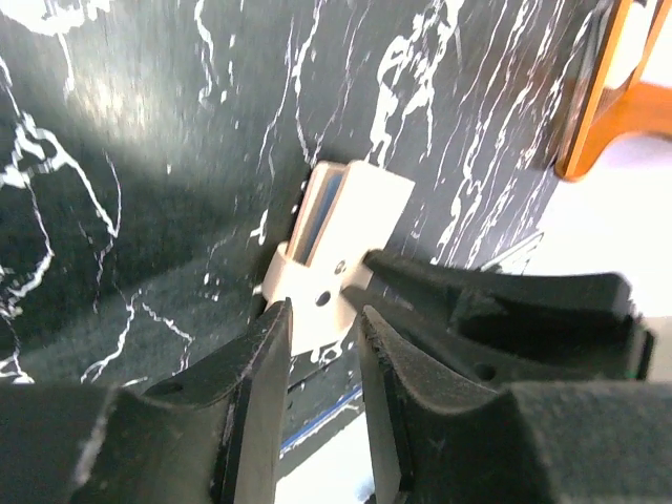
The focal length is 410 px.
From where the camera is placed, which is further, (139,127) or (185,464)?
(139,127)

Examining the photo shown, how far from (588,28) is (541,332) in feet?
1.096

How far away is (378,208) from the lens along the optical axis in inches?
8.39

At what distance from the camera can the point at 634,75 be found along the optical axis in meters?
0.541

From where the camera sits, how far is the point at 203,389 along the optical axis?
6.9 cm

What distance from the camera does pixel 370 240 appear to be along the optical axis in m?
0.222

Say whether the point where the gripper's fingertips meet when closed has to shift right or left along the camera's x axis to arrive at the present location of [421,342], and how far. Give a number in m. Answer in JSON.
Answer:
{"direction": "right", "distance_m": 0.044}

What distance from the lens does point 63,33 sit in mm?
95

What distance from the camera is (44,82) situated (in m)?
0.096

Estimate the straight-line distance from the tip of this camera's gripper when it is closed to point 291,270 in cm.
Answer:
4.2

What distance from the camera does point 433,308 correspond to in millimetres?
227

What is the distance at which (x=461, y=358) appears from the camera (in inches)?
6.96

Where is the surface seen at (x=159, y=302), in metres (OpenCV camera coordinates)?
(-0.064, 0.018, 0.156)

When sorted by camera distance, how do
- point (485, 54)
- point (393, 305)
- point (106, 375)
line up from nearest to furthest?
1. point (106, 375)
2. point (393, 305)
3. point (485, 54)

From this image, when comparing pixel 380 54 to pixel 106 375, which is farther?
pixel 380 54

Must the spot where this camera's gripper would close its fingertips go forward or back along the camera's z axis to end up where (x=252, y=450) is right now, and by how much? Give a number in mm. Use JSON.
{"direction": "back", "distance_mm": 70}

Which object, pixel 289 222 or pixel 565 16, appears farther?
pixel 565 16

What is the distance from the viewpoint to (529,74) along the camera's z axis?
1.054 feet

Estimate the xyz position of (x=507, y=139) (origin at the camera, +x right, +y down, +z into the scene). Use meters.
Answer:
(0.157, -0.102, 0.359)

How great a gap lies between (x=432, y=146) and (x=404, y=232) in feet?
0.207

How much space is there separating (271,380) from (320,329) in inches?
4.84

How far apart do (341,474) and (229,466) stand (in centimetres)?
50.3

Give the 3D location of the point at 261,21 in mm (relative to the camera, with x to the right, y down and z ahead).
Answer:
(-21, -75, 130)

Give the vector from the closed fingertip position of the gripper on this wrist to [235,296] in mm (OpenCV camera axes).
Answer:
(-40, 0, 39)

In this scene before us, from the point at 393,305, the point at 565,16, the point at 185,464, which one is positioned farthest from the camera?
the point at 565,16

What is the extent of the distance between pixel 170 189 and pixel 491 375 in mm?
146

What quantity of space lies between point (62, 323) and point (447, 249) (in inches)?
12.68
